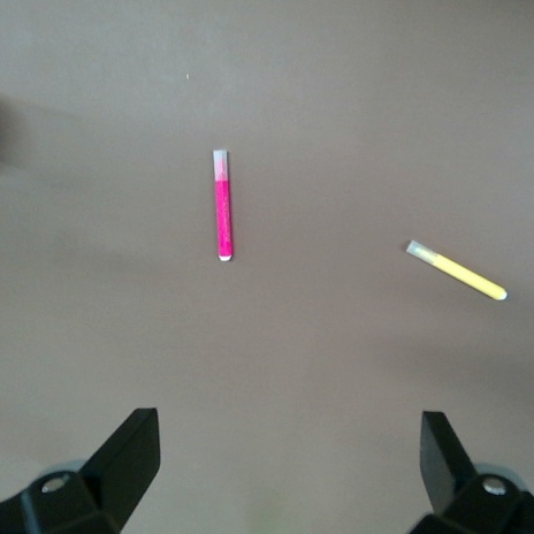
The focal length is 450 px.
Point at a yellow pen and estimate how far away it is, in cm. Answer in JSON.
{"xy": [416, 249], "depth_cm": 53.4}
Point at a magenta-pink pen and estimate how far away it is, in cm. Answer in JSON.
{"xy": [221, 154], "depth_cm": 52.2}
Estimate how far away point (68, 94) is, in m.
0.525
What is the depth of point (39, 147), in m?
0.541
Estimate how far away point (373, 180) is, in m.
0.523
